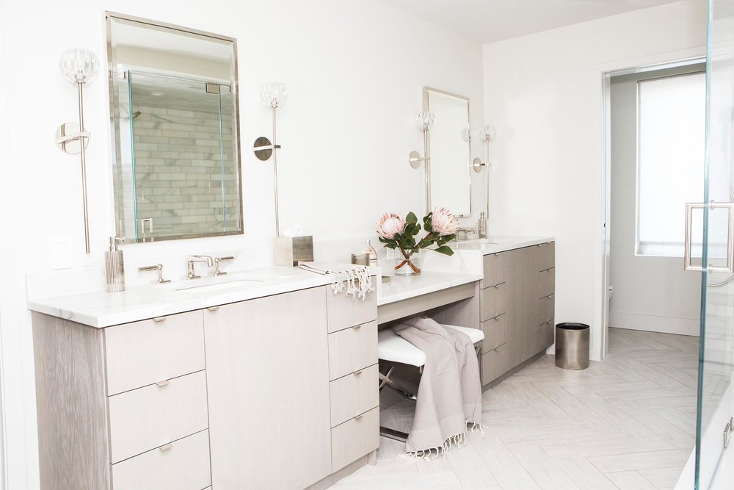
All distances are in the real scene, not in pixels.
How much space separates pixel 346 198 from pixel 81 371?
1.71m

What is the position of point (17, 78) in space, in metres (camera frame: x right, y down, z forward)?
(-1.12, -0.53, 1.86)

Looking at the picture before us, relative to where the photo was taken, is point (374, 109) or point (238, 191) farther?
point (374, 109)

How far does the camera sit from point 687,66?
14.4 ft

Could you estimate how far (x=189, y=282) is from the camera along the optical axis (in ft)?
7.40

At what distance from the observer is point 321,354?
2.23m

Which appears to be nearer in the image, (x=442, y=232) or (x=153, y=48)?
(x=153, y=48)

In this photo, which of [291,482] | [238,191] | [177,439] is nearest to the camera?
[177,439]

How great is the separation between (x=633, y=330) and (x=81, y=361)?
4.45 metres

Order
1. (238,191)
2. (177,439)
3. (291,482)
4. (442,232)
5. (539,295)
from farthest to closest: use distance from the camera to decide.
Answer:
(539,295) > (442,232) > (238,191) > (291,482) > (177,439)

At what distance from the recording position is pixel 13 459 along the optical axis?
74.1 inches

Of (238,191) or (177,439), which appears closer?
(177,439)

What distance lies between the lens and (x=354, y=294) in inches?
92.4

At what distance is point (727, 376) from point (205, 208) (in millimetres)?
2057

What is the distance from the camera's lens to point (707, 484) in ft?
6.35

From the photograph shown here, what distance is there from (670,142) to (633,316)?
1458mm

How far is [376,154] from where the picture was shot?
3.31 meters

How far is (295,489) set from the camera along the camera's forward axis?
2145mm

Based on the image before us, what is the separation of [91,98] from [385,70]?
179 centimetres

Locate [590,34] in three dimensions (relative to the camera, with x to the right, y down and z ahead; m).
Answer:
(1.54, -1.45, 4.00)

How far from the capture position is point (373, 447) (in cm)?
251

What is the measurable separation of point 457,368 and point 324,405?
720 mm

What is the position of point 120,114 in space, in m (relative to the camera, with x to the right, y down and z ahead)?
(-0.89, -0.47, 2.11)
